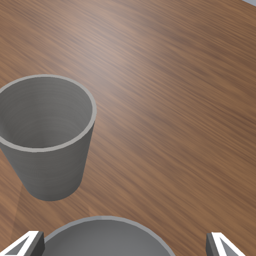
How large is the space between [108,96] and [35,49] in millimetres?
122

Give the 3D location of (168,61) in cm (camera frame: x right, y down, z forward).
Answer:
(5.5, -9.0, 41.7)

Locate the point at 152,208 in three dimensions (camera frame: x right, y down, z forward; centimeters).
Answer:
(2.2, 7.2, 27.7)

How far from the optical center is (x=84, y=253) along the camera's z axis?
0.770 feet

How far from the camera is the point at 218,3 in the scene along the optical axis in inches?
21.25

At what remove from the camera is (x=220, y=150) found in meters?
0.33

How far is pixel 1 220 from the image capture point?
258mm

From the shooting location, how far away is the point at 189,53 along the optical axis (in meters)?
0.43

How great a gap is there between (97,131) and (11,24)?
0.22 meters

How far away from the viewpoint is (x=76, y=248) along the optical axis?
0.761 feet

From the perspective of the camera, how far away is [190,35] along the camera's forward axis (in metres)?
0.47

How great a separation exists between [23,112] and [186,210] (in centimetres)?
16.5

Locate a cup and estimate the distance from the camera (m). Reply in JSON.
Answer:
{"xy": [43, 125], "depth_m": 0.276}

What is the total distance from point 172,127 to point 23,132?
15.6 centimetres

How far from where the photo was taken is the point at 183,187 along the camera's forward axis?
29.3 centimetres
